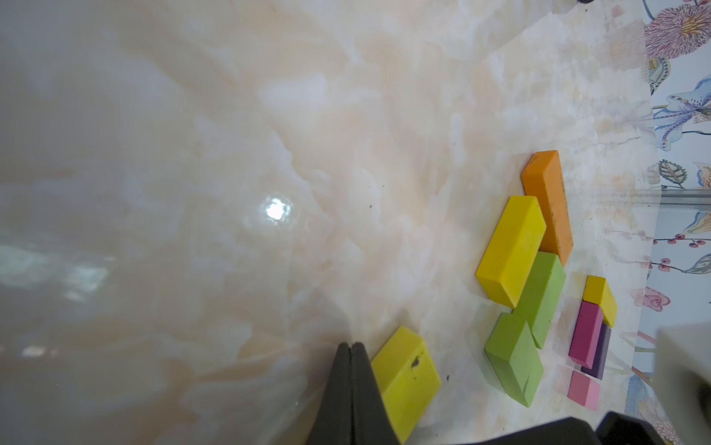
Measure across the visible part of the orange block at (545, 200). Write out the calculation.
Physical size ≈ 7.3 cm
Edge pixels: (538, 152), (554, 253)
Size in pixels = √((554 − 538)² + (253 − 152)²) = 102 px
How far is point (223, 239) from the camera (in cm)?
7.1
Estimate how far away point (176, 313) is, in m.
0.07
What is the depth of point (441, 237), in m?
0.13
